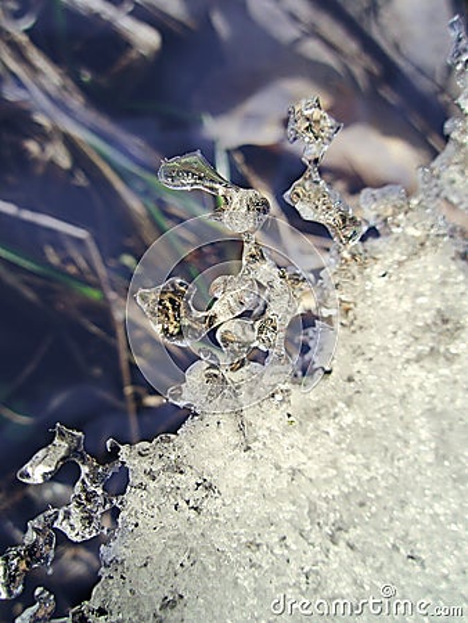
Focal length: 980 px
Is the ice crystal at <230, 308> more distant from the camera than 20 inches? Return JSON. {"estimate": false}
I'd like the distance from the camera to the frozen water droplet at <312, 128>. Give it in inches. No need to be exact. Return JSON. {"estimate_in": 9}
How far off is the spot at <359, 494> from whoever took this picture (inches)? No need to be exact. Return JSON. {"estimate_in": 9}
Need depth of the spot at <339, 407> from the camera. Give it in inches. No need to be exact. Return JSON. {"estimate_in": 9}
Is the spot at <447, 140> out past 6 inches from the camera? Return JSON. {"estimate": true}
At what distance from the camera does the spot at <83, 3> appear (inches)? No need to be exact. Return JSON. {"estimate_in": 10}
